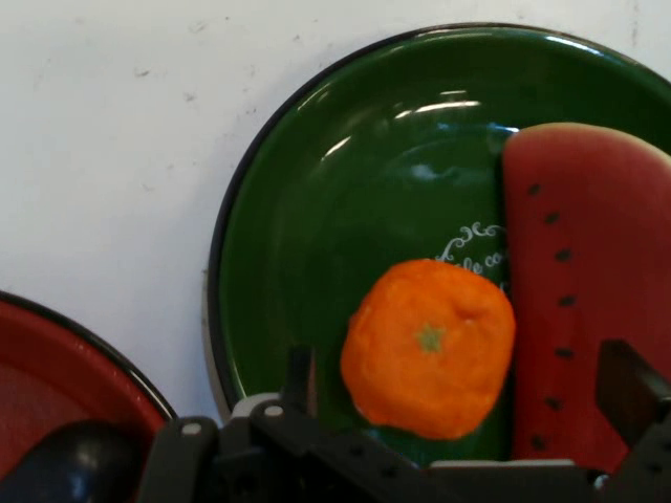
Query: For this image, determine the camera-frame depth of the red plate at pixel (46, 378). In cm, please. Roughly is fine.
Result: 23 cm
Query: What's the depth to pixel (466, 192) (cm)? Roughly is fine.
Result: 28 cm
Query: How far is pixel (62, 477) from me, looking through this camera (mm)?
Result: 200 mm
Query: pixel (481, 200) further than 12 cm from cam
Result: Yes
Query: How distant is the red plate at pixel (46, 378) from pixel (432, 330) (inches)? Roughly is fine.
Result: 5 in
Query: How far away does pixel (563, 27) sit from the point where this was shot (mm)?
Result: 312 mm
